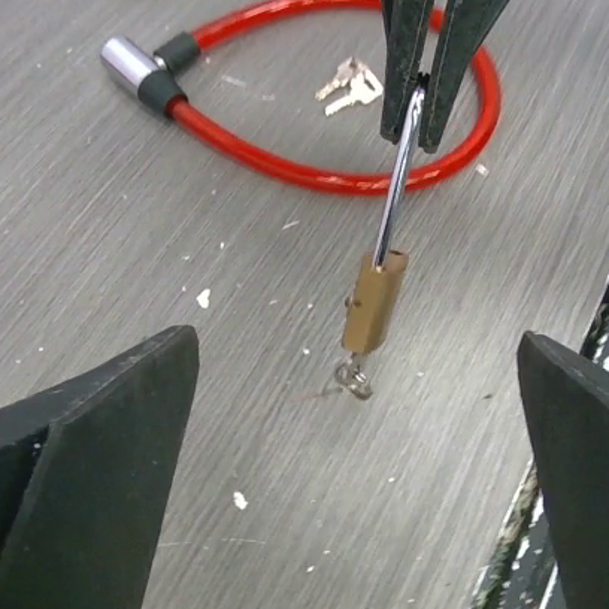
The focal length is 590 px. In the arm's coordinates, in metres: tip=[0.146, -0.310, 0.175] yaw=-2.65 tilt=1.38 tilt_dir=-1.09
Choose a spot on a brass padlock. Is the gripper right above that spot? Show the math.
Brass padlock: at (372, 302)
Where the gripper would land: (335, 462)
Gap right in the image ≈ 0.005 m
Gap up in the image ≈ 0.016 m
Image right, in the arm's axes = (cos(yaw), sin(yaw)) = (cos(-2.65), sin(-2.65)) = (-0.882, -0.472)
Image up, in the arm's axes = (-sin(yaw), cos(yaw)) = (0.472, -0.882)
Move = gap right * image right + gap up * image up = 0.005 * (-0.882, -0.472) + 0.016 * (0.472, -0.882) = (0.003, -0.016) m
Goal = tip + move = (0.146, -0.310) + (0.003, -0.016) = (0.149, -0.326) m
Distance to move = sqrt(0.003^2 + (-0.016)^2) = 0.016 m
Lined up (within 0.02 m)? 0.016 < 0.02, so yes
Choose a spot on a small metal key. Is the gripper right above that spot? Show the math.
Small metal key: at (366, 87)
Where the gripper would land: (335, 462)
Gap right in the image ≈ 0.012 m
Gap up in the image ≈ 0.236 m
Image right, in the arm's axes = (cos(yaw), sin(yaw)) = (cos(-2.65), sin(-2.65)) = (-0.882, -0.472)
Image up, in the arm's axes = (-sin(yaw), cos(yaw)) = (0.472, -0.882)
Move = gap right * image right + gap up * image up = 0.012 * (-0.882, -0.472) + 0.236 * (0.472, -0.882) = (0.101, -0.214) m
Goal = tip + move = (0.146, -0.310) + (0.101, -0.214) = (0.247, -0.524) m
Distance to move = sqrt(0.101^2 + (-0.214)^2) = 0.237 m
Lined up (within 0.02 m)? 0.237 >= 0.02, so no
